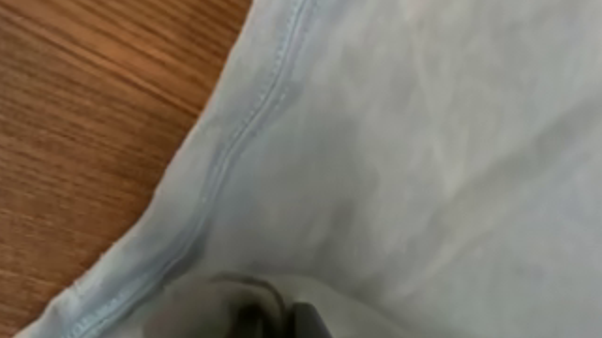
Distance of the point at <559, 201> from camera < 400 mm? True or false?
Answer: true
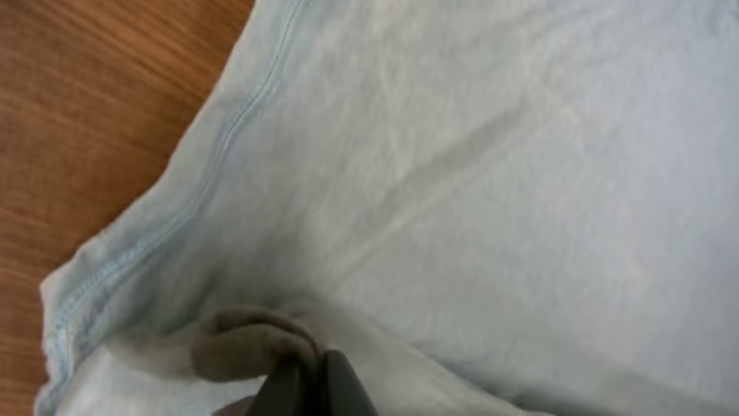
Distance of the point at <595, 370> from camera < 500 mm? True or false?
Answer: true
